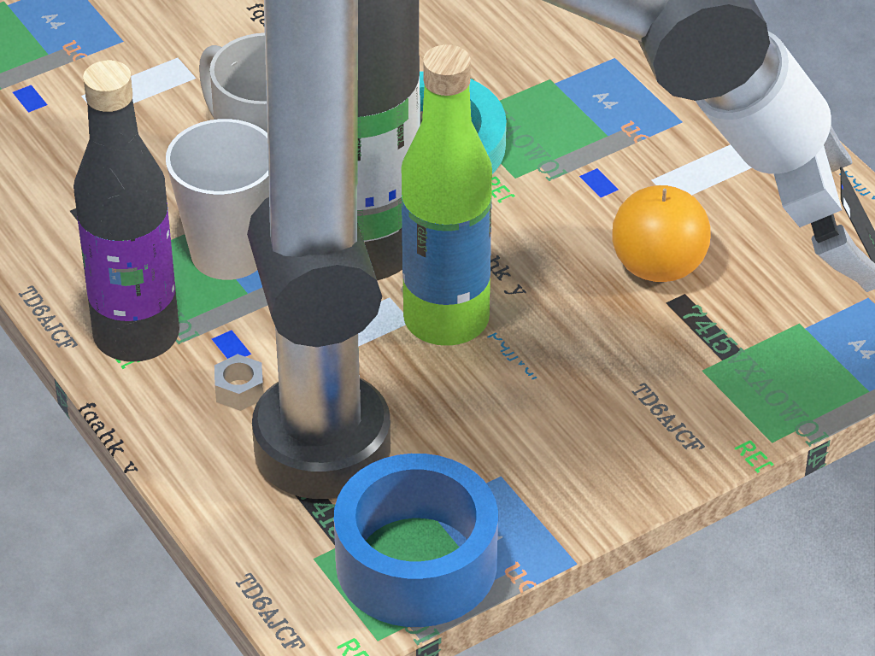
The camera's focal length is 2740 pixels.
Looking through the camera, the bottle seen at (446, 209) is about 1.8 m away.
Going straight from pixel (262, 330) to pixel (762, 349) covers 0.3 m.
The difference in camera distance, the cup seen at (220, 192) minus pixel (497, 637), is -0.6 m.
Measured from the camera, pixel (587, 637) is 2.5 m away.
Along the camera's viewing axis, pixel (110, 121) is 1.7 m out.
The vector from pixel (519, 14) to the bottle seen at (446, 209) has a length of 0.4 m.
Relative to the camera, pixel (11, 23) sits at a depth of 2.1 m.
